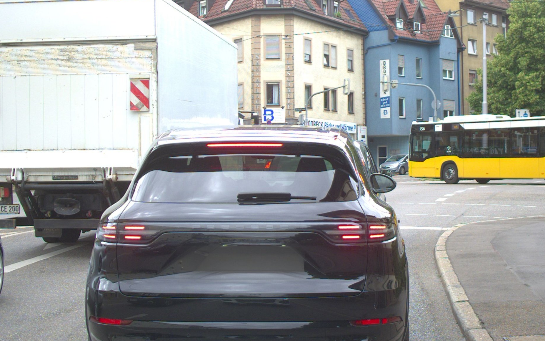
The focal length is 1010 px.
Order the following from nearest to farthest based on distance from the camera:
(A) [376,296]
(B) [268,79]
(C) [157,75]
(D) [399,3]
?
(A) [376,296]
(C) [157,75]
(B) [268,79]
(D) [399,3]

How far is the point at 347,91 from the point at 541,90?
54.7 ft

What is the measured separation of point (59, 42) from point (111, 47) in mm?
729

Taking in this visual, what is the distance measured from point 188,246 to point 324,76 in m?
66.8

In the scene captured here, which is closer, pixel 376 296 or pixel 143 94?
pixel 376 296

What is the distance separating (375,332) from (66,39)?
883 centimetres

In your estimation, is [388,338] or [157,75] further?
[157,75]

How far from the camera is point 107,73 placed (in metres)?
13.2

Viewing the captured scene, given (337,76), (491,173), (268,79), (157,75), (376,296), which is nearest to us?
(376,296)

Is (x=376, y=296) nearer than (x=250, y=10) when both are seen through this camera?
Yes

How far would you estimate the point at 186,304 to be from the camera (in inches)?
219

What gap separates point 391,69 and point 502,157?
35280 mm

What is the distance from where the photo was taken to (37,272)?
12289 mm

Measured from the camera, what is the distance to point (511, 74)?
215ft

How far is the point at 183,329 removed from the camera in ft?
18.8

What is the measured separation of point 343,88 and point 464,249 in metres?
61.4

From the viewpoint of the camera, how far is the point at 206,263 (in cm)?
553

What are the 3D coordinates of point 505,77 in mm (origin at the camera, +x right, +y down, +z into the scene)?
(15119, -6002, 65358)

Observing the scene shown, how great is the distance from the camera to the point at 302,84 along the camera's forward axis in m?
69.2

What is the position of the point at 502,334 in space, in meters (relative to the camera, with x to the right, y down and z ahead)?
(1.78, 1.27, 7.83)

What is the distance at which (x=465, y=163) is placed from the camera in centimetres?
4601

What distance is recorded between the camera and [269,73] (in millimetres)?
68914

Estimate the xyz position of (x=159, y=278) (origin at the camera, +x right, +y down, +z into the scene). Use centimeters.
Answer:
(-64, 61, 569)
